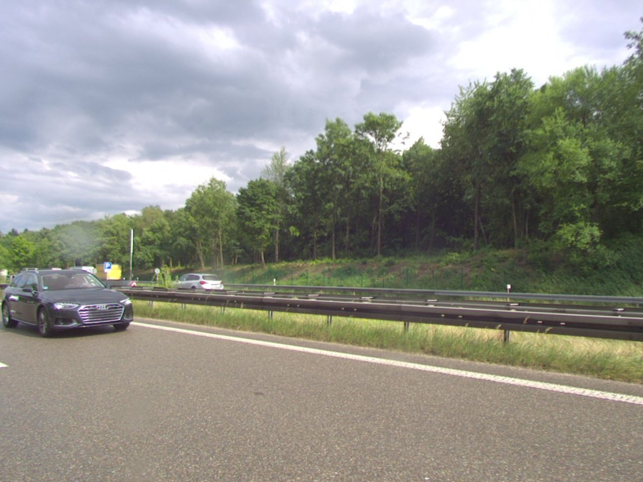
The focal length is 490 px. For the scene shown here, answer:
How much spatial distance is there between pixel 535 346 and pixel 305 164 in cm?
5782

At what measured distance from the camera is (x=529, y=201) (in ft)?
125

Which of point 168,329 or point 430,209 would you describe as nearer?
point 168,329

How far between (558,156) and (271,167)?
55605mm

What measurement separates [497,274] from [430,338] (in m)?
29.2

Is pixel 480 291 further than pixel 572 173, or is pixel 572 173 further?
pixel 480 291

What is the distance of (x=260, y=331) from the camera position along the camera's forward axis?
11082 mm

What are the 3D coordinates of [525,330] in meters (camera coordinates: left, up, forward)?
(-3.07, -1.31, 7.25)

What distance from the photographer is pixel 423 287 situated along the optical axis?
38458 millimetres

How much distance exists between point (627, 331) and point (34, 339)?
11.3m

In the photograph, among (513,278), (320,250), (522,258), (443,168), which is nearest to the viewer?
(513,278)

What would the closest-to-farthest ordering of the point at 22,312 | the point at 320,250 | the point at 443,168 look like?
1. the point at 22,312
2. the point at 443,168
3. the point at 320,250

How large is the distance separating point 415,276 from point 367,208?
28061 mm

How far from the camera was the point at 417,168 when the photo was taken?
59.1 metres

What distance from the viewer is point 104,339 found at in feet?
34.7

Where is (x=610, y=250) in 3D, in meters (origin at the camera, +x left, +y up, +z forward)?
(-18.40, -0.59, 30.45)

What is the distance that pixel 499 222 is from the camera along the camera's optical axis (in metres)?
46.8

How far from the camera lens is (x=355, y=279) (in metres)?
43.8

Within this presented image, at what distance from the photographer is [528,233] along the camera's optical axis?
4035cm

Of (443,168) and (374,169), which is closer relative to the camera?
(443,168)

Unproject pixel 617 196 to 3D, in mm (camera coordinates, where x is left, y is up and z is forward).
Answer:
(-19070, 2806, 30907)

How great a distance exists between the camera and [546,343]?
8117 millimetres

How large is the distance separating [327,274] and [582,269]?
84.6ft
